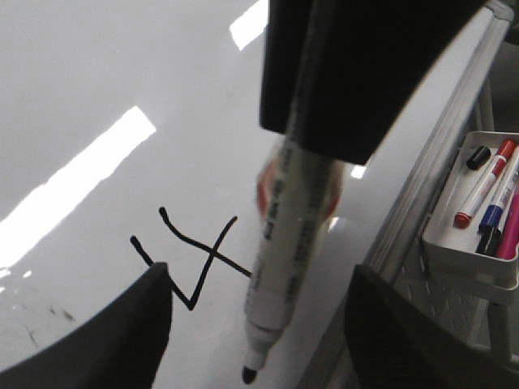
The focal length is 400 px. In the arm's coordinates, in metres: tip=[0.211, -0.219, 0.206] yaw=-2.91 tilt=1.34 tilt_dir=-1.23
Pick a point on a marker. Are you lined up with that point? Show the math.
Marker: pixel (288, 267)
Where the gripper would land if it went straight down: (267, 306)
Gap right in the picture ~ 0.009 m
Gap up in the picture ~ 0.005 m
Picture right, in the arm's axes = (cos(yaw), sin(yaw)) = (cos(-2.91), sin(-2.91)) = (-0.973, -0.230)
Picture up, in the arm's axes = (-sin(yaw), cos(yaw)) = (0.230, -0.973)
Move = gap right * picture right + gap up * picture up = 0.009 * (-0.973, -0.230) + 0.005 * (0.230, -0.973) = (-0.008, -0.007) m
New position = tip + move = (0.211, -0.219) + (-0.008, -0.007) = (0.203, -0.226) m
Length of the move = sqrt((-0.008)**2 + (-0.007)**2) = 0.011 m
Lined up (within 0.02 m)? 0.011 < 0.02, so yes
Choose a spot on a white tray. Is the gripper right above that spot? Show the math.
White tray: pixel (451, 243)
Where the gripper would land if it went straight down: (267, 306)
Gap right in the picture ~ 0.107 m
Gap up in the picture ~ 0.230 m
Picture right, in the arm's axes = (cos(yaw), sin(yaw)) = (cos(-2.91), sin(-2.91)) = (-0.973, -0.230)
Picture up, in the arm's axes = (-sin(yaw), cos(yaw)) = (0.230, -0.973)
Move = gap right * picture right + gap up * picture up = 0.107 * (-0.973, -0.230) + 0.230 * (0.230, -0.973) = (-0.051, -0.248) m
New position = tip + move = (0.211, -0.219) + (-0.051, -0.248) = (0.160, -0.467) m
Length of the move = sqrt((-0.051)**2 + (-0.248)**2) = 0.253 m
Lined up (within 0.02 m)? 0.253 >= 0.02, so no
